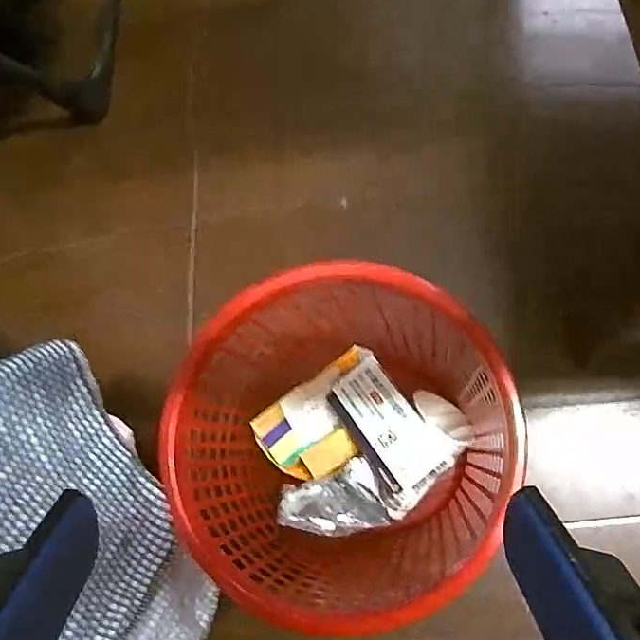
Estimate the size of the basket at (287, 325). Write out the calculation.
True size ~ 20.5 cm
Edges: (296, 268), (389, 629)
Size in pixels = sqrt((389 - 296)**2 + (629 - 268)**2) = 373 px
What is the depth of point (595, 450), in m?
0.429
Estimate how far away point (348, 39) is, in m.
0.562
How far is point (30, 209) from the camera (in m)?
0.638
